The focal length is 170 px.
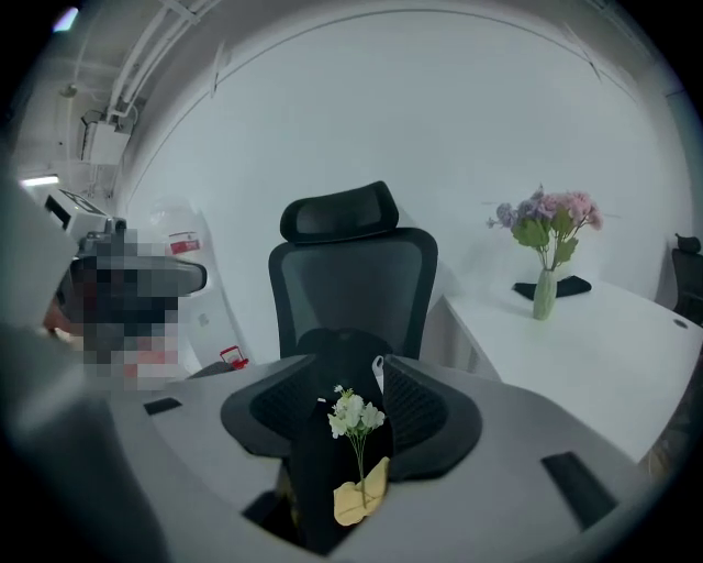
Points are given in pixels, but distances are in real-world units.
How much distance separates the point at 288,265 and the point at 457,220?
0.571m

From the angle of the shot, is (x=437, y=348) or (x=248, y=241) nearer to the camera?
(x=437, y=348)

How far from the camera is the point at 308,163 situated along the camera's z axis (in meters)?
0.525

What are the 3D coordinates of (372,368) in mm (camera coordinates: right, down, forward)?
(57, 249, 427)

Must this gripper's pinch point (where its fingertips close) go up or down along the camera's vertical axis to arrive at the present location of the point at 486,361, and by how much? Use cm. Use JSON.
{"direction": "down", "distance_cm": 9.6}

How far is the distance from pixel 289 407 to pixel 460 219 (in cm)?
60.5

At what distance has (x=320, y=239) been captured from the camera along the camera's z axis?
0.494 meters

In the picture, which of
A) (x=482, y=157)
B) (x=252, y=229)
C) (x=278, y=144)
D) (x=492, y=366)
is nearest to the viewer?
(x=492, y=366)

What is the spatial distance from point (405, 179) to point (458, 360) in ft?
2.274

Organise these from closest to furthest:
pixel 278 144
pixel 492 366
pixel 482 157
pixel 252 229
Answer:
pixel 492 366, pixel 482 157, pixel 278 144, pixel 252 229

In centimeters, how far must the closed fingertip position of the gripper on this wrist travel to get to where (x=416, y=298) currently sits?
35.1

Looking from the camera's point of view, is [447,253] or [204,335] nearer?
[447,253]

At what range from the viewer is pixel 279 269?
0.537 meters

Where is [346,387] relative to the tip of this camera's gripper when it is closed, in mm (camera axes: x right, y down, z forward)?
(-10, 271, 340)

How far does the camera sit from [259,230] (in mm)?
642

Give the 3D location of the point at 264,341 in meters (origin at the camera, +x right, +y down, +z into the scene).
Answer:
(-0.474, 0.335, 0.805)

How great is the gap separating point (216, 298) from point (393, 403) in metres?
1.031

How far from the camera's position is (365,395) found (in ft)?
1.410

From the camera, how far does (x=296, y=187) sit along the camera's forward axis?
559 millimetres

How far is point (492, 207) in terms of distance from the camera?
425 mm

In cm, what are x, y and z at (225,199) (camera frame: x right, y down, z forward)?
(-61.4, -38.6, 64.9)

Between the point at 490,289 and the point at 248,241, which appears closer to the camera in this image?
the point at 490,289

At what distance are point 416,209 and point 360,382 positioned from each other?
553mm

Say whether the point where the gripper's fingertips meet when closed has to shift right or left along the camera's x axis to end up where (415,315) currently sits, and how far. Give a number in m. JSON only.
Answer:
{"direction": "right", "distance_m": 0.170}

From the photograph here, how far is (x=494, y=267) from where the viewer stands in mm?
470

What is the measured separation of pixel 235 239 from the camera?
68.7cm

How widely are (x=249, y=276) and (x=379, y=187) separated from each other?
680mm
